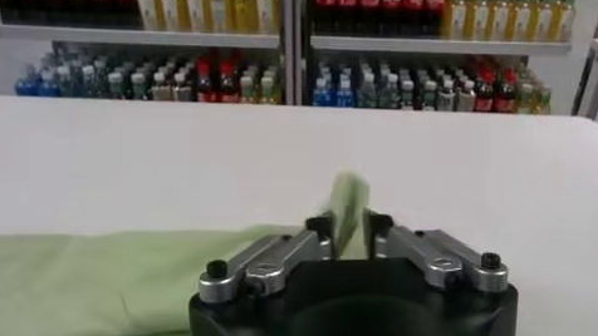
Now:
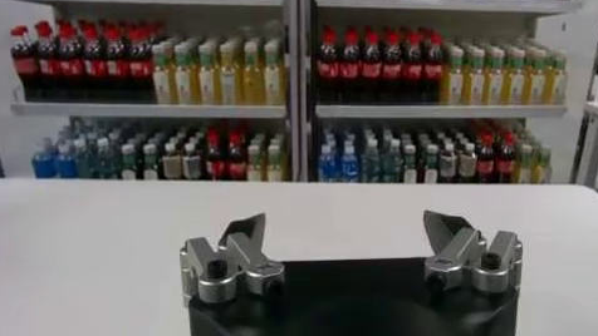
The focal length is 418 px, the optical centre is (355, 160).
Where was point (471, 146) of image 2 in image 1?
[471, 83]
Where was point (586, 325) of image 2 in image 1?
[582, 247]
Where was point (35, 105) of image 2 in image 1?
[13, 28]
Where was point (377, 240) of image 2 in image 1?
[371, 162]
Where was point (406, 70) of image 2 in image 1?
[407, 0]
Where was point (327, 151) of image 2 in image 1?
[322, 84]
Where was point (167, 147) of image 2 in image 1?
[156, 77]
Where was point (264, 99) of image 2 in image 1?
[257, 28]
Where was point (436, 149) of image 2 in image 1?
[434, 86]
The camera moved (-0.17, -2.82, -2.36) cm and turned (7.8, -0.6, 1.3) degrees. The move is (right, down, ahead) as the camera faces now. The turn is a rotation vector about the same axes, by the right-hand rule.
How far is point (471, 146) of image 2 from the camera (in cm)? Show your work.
Same point in image 1: (471, 83)
Lens distortion: small
Corrected for the turn = (471, 83) rotated by (-7.8, 0.6, -1.3) degrees = (473, 138)
Disparity in y = 138 − 146 = -8 px, too small to triangulate
Depth ≈ 150.8 cm
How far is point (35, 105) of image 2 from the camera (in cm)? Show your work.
Same point in image 1: (13, 28)
Lens distortion: small
Corrected for the turn = (13, 28) rotated by (-7.8, 0.6, -1.3) degrees = (29, 97)
Disparity in y = 97 − 105 = -8 px, too small to triangulate
Depth ≈ 134.7 cm
